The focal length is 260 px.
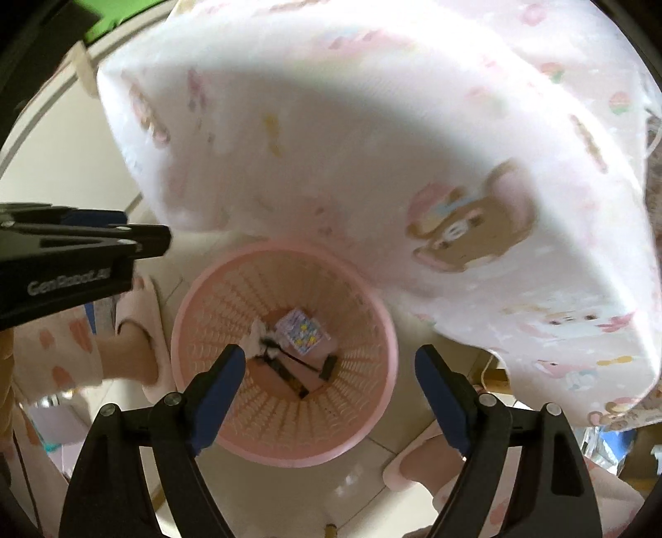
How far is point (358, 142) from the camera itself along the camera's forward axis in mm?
92

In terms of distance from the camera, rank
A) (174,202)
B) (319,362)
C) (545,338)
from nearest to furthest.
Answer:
(545,338) → (174,202) → (319,362)

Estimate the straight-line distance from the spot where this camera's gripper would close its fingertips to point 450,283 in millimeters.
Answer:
89

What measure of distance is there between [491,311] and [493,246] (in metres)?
0.075

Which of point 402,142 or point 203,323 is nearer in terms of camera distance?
point 402,142

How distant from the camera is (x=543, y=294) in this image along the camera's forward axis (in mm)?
99

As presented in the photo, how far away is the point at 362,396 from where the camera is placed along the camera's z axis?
27.8cm

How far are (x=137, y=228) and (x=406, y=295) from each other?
0.212 meters

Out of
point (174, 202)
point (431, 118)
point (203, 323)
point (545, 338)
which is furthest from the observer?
point (203, 323)

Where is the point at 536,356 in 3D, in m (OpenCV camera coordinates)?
(0.170, 0.064, 0.152)

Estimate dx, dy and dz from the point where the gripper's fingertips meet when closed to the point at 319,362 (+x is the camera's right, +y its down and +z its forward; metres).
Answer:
(-0.022, 0.115, 0.314)

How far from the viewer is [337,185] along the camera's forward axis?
5.11 inches

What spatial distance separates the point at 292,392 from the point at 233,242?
31.6 centimetres

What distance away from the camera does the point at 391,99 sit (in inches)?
2.78

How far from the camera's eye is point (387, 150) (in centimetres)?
8.8

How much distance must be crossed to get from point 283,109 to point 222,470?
0.578 metres

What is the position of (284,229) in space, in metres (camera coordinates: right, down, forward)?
(-0.047, -0.050, 0.251)

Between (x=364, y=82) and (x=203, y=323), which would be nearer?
(x=364, y=82)

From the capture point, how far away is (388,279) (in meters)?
0.219

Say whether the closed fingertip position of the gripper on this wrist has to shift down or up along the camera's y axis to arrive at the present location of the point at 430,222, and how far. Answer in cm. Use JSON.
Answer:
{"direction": "up", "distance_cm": 6.4}

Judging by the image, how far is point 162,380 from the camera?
1.273 ft

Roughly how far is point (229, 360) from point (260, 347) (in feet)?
1.197

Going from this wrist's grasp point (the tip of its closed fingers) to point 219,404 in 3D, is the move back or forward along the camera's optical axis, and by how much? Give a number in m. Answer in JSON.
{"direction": "back", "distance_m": 0.052}

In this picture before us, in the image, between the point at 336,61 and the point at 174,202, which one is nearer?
the point at 336,61

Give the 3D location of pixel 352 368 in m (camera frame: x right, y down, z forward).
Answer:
(0.032, 0.135, 0.365)

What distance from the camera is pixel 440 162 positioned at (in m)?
0.078

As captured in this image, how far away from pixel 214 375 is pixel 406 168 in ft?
0.354
